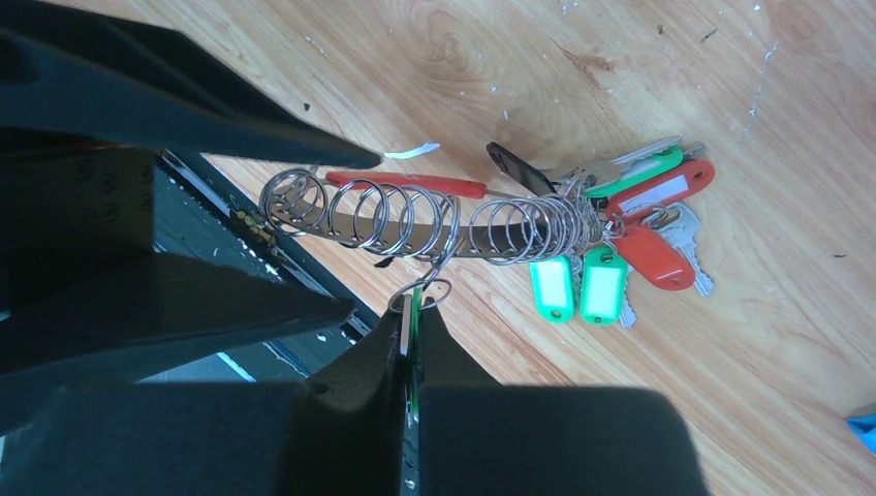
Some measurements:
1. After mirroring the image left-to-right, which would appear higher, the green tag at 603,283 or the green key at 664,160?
the green key
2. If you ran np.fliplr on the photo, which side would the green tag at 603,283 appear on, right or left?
left
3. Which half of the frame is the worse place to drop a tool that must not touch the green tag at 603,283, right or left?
right
